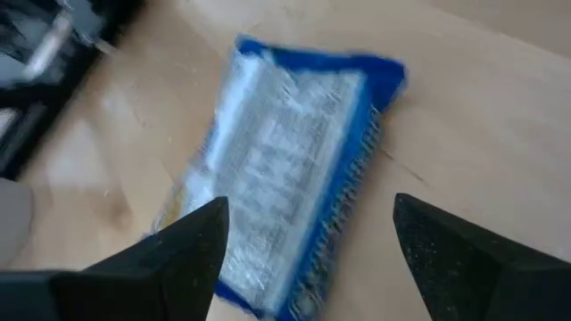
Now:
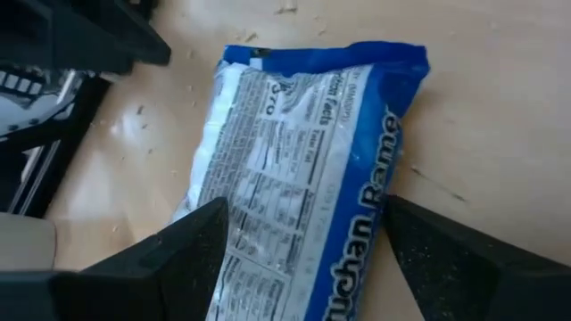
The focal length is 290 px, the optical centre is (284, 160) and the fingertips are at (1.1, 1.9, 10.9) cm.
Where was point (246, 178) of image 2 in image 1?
[260, 150]
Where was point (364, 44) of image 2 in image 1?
[361, 58]
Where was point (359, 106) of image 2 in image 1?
[353, 102]
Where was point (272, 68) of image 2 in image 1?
[280, 63]
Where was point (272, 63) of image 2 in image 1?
[283, 59]
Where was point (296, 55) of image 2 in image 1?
[304, 56]
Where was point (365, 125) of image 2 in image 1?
[356, 117]
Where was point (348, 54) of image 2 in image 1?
[347, 62]
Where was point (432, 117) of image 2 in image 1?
[405, 115]
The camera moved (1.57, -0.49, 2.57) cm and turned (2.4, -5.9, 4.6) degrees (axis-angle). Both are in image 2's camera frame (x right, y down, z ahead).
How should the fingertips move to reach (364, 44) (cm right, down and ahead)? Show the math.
In image 1: (361, 58)
Lens distortion: small
Without the rotation = (361, 58) rotated by (-2.4, 5.9, -4.6) degrees = (384, 61)
Parallax in x = 384 - 364 = 20 px
Pixels from centre = 384 - 284 = 100 px
Depth = (focal length * move right - pixels from centre * move ahead) / parallax = (290 * 1.57 - 100 * 2.57) / 20 = (455.3 - 257) / 20 = 198.3 / 20 = 9.9 cm
Right of the camera = (x - centre x) * depth / focal length = (364 - 284) * 9.9 / 290 = 2.7 cm
Down from the camera = (y - centre y) * depth / focal length = (44 - 160) * 9.9 / 290 = -4.0 cm
Offset = (right, down, depth) - fingertips = (2.7, -4.0, 9.9) - (1.1, 1.9, 10.9) = (1.6, -5.9, -1.0) cm
Would the fingertips close on that exact spot? no
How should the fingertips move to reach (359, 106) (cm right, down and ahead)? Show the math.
In image 1: (353, 102)
Lens distortion: small
Without the rotation = (353, 102) rotated by (-2.4, 5.9, -4.6) degrees = (380, 106)
Parallax in x = 380 - 359 = 21 px
Pixels from centre = 380 - 284 = 96 px
Depth = (focal length * move right - pixels from centre * move ahead) / parallax = (290 * 1.57 - 96 * 2.57) / 21 = (455.3 - 246.72) / 21 = 208.58 / 21 = 9.9 cm
Right of the camera = (x - centre x) * depth / focal length = (359 - 284) * 9.9 / 290 = 2.6 cm
Down from the camera = (y - centre y) * depth / focal length = (106 - 160) * 9.9 / 290 = -1.8 cm
Offset = (right, down, depth) - fingertips = (2.6, -1.8, 9.9) - (1.1, 1.9, 10.9) = (1.5, -3.7, -1.0) cm
Would the fingertips close on that exact spot? no
